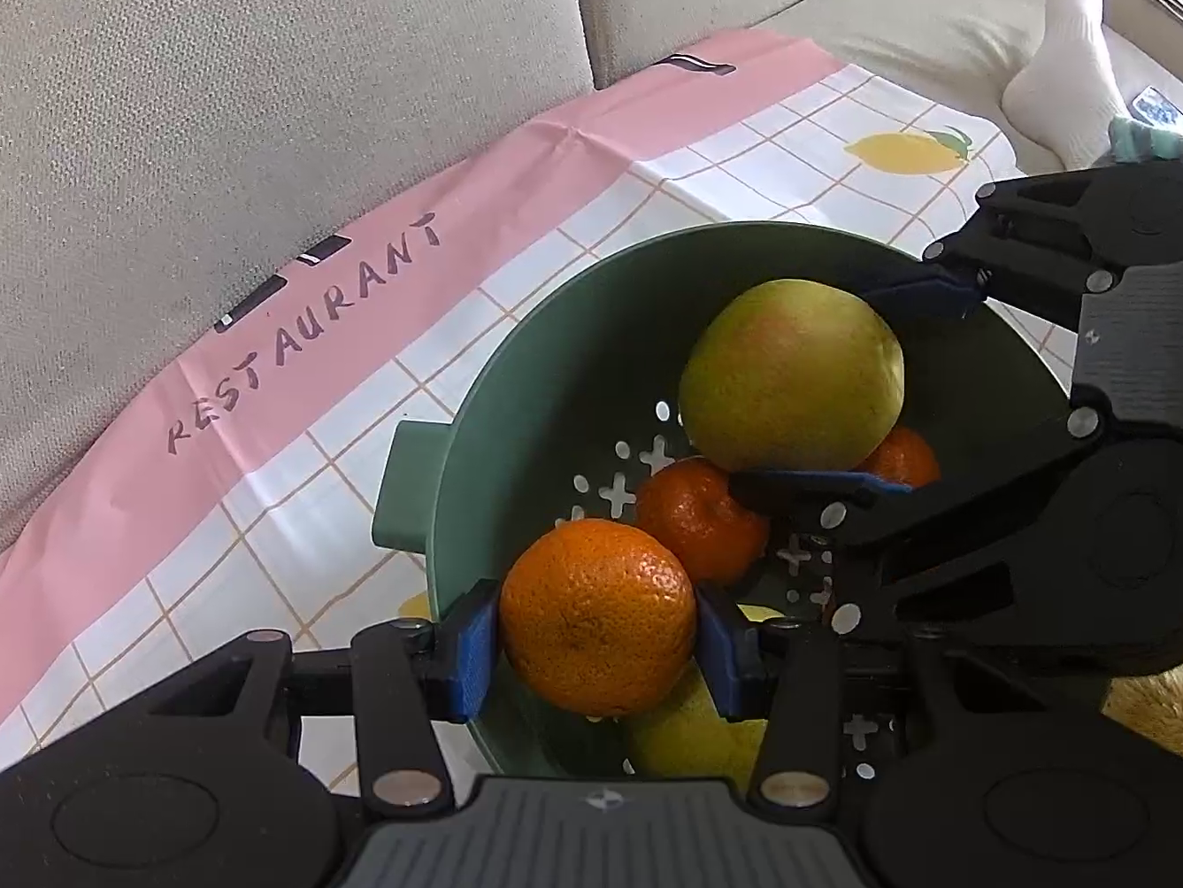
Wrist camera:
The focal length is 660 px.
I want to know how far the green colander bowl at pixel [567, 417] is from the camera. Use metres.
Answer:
The camera is 0.211 metres from the green colander bowl at pixel [567, 417].
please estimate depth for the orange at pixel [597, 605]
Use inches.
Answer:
Estimated at 4.9 inches.
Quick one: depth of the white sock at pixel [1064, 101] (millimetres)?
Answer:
It's about 350 millimetres away.
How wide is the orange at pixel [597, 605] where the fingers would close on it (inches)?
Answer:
Probably around 1.6 inches.
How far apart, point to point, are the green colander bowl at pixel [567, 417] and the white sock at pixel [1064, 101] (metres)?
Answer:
Roughly 0.449 metres.
